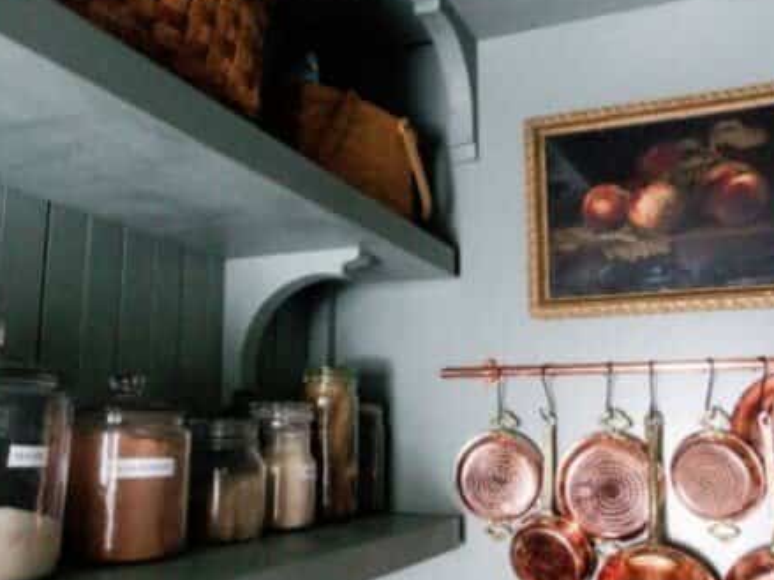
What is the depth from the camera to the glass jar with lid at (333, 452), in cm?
110.1
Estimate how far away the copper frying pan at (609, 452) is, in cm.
110.9
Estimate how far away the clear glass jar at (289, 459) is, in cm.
96.9
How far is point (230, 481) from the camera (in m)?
0.861
